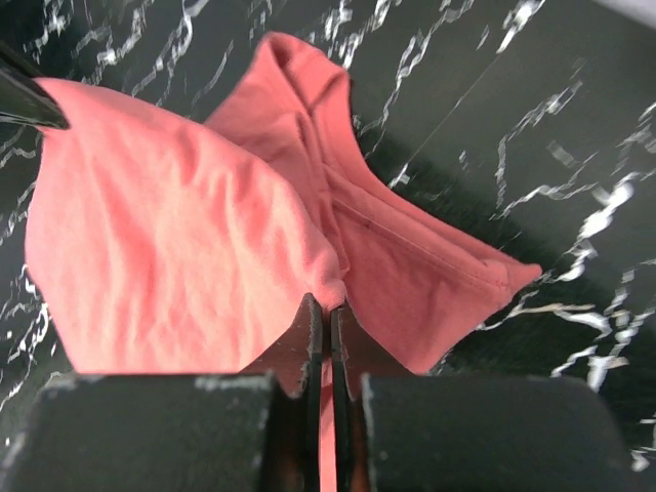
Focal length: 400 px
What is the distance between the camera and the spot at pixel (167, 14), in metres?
Looks like 0.307 m.

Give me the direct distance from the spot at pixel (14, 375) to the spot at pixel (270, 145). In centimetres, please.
It's about 31.0 cm.

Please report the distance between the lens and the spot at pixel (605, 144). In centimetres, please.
Somewhere near 19.3 cm.

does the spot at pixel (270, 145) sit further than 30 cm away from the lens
No

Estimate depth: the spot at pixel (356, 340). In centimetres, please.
It's about 9.8 cm away.

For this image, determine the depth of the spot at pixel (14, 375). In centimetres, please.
Approximately 34.3 cm.

